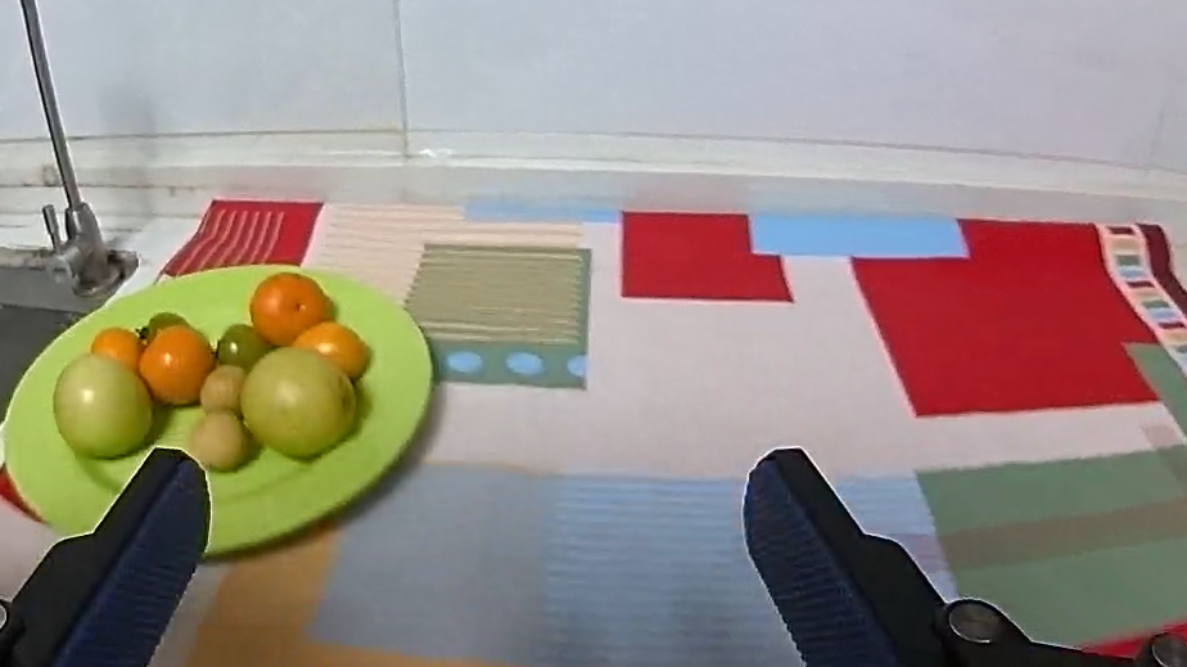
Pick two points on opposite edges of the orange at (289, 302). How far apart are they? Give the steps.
Actual size ~ 4.1 cm
Opposite edges: (253, 326), (318, 285)
Size in pixels = sqrt((318 - 253)**2 + (326 - 285)**2) = 77 px
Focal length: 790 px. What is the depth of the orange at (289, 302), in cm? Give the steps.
Distance = focal length * actual size / size in pixels = 790 * 4.1 / 77 = 42.1 cm
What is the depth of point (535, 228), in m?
0.515
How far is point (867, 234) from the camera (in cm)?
48.8
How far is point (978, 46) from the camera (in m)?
0.452
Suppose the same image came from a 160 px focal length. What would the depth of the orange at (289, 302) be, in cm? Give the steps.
Distance = focal length * actual size / size in pixels = 160 * 4.1 / 77 = 8.5 cm
